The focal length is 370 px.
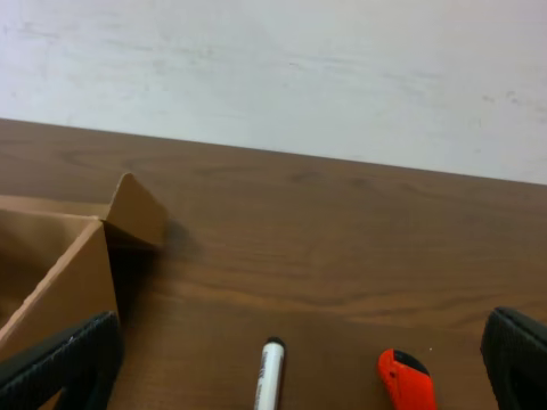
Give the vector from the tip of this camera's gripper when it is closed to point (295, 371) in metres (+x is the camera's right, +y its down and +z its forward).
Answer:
(0.011, 0.090, 0.181)

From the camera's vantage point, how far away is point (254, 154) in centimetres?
61.0

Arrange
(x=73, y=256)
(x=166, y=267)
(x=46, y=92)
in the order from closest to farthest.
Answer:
1. (x=73, y=256)
2. (x=166, y=267)
3. (x=46, y=92)

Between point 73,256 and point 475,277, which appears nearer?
point 73,256

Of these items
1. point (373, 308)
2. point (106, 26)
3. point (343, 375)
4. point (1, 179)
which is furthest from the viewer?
point (106, 26)

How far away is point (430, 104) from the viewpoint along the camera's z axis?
0.558m

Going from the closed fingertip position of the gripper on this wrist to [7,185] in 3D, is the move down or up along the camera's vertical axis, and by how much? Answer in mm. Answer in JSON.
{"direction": "up", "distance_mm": 59}

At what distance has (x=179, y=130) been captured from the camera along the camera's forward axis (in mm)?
619

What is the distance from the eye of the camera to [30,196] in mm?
449

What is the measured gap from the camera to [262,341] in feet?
0.974

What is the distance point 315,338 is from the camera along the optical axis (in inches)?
11.90

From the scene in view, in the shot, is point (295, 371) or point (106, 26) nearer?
point (295, 371)

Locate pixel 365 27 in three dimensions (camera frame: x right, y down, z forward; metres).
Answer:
(0.130, -0.251, 0.513)

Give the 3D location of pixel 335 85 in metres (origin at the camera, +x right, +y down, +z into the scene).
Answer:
(0.096, -0.182, 0.559)

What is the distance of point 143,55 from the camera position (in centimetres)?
56.2

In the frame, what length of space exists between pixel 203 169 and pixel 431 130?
363 millimetres

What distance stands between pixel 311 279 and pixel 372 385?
4.61 inches

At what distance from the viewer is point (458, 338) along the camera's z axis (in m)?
0.311

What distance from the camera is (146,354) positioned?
0.279 m

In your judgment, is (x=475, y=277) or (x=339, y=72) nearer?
(x=475, y=277)

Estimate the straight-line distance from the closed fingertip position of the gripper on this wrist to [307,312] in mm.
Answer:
240

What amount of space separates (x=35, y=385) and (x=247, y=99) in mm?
548

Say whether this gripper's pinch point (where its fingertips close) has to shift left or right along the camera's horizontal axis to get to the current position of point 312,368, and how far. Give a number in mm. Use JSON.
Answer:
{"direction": "right", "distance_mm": 25}

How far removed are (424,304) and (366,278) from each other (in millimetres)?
60

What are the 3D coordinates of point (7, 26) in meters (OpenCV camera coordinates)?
(-0.389, -0.262, 0.560)

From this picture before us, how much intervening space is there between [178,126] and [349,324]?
1.440 feet

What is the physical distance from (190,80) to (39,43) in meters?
0.228
